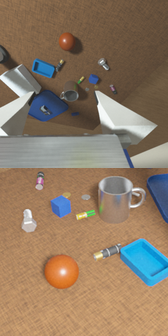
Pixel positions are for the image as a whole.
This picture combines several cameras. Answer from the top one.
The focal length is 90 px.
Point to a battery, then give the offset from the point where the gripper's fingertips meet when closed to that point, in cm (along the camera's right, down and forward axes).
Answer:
(59,65), offset (-9.6, -10.0, 30.4)

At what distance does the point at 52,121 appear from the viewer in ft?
2.301

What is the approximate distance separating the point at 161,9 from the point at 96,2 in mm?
243

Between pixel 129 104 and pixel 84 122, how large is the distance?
1645 millimetres

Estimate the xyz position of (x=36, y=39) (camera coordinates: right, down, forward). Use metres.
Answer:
(-0.205, -0.188, 0.342)

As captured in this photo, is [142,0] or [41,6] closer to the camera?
[41,6]

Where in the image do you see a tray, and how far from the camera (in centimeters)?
(43, 68), 41.6 centimeters

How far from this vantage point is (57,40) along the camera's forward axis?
0.357 metres

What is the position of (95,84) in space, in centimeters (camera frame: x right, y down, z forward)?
(6.8, 0.4, 52.2)

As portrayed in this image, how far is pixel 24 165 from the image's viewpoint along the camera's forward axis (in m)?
0.033

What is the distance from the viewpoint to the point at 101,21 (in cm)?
34.4

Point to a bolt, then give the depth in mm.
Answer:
[103,63], 414 mm

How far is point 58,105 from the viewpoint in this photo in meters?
0.587

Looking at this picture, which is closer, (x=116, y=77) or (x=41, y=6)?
(x=41, y=6)

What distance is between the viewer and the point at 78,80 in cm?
49.0

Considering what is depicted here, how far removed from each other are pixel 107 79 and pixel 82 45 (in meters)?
0.239

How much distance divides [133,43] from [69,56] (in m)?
0.291

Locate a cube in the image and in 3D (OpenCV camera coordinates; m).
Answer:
(93, 78), at (0.047, -0.026, 0.453)

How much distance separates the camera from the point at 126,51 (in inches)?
16.85

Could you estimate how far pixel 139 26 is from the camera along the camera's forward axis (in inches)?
14.74

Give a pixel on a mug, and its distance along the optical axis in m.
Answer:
(70, 93), 0.504 m

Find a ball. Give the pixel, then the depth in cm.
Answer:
(67, 41), 30.7 cm

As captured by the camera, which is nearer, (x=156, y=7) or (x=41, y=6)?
(x=41, y=6)
